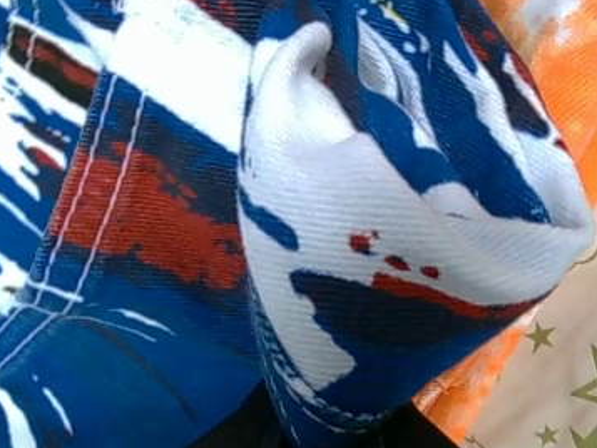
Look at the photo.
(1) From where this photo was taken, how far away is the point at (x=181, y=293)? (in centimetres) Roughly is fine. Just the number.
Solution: 16
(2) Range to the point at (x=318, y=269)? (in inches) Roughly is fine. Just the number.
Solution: 3
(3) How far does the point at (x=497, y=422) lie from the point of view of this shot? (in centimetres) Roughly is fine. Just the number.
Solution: 20
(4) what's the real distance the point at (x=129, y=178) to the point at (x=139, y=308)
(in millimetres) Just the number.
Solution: 32
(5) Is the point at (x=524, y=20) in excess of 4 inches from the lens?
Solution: Yes.
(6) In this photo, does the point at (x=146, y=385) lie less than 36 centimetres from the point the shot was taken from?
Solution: Yes.
